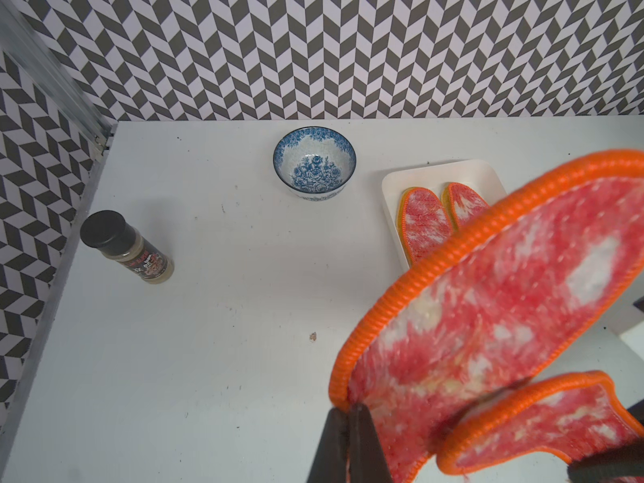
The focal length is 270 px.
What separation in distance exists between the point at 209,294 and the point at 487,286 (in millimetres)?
361

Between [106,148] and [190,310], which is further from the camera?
[106,148]

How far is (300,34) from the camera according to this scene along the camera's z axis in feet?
1.429

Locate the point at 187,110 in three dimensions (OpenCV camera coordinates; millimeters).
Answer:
(-246, -225, 519)

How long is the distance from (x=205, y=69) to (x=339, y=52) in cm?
22.3

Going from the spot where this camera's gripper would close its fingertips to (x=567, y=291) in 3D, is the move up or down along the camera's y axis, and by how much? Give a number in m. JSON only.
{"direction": "up", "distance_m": 0.038}

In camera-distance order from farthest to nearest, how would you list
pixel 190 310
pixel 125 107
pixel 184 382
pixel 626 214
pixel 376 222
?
pixel 125 107 → pixel 376 222 → pixel 190 310 → pixel 184 382 → pixel 626 214

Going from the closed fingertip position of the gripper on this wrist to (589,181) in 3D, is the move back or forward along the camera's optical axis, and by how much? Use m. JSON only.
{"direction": "back", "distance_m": 0.020}

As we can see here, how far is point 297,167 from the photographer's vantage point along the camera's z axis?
461 millimetres

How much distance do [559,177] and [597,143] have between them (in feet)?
2.223

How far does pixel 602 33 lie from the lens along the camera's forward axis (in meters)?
0.454

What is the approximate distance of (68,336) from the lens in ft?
1.186

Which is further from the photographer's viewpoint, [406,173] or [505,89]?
[505,89]

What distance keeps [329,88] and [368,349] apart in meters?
0.509

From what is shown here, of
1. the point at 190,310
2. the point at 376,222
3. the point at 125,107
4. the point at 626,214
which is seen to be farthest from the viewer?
the point at 125,107

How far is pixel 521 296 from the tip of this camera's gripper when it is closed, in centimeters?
7.8

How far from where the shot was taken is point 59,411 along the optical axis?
0.324m

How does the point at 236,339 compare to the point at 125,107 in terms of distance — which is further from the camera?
the point at 125,107

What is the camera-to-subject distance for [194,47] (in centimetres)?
44.2

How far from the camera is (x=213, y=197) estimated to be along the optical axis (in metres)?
0.451

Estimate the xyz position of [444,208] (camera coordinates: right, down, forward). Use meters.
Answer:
(0.192, -0.047, 0.419)

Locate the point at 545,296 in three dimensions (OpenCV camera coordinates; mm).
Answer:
(82, 19, 96)

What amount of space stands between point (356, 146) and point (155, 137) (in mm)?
368

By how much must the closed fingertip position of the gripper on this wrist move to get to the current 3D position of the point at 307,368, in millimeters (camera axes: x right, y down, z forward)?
(-20, 97, 244)

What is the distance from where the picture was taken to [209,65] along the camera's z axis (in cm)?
46.3

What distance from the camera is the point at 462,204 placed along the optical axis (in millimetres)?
413

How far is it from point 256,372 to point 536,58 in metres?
0.668
